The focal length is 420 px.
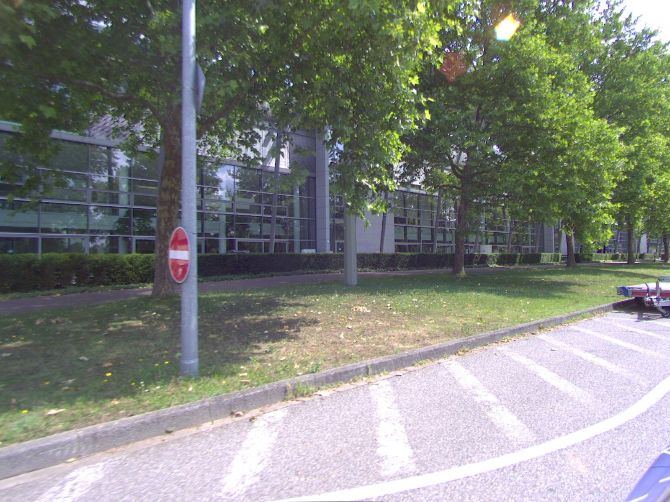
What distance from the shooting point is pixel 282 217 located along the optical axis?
122ft

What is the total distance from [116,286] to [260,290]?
7.03 meters

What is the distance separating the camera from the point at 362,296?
1160 cm

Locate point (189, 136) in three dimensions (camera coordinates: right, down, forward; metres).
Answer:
(-1.60, -1.22, 4.59)

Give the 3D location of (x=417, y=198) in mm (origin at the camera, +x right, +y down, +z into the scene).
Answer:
(10490, -6408, 52732)

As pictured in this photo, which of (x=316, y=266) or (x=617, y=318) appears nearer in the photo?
(x=617, y=318)

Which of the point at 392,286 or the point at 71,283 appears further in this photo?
the point at 71,283

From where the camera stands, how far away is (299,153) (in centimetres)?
779

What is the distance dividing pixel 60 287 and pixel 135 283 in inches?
106

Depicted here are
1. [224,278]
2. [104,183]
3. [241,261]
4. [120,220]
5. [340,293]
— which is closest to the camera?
[340,293]

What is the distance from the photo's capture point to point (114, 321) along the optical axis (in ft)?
27.4

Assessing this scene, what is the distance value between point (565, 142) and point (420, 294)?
7.45 m

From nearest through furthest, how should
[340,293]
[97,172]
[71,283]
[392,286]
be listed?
[340,293] → [392,286] → [71,283] → [97,172]

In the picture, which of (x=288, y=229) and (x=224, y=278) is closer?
(x=224, y=278)

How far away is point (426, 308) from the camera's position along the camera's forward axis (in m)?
9.74

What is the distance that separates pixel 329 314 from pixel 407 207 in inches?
1602

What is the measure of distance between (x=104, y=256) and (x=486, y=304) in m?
40.5

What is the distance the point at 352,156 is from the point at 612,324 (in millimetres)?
6318

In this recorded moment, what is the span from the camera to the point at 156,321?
8.49 meters

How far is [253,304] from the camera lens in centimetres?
1042

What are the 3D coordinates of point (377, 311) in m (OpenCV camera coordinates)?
(0.96, 1.31, 9.38)

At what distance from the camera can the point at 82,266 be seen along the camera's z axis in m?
16.9

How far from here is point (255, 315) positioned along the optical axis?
29.4 feet
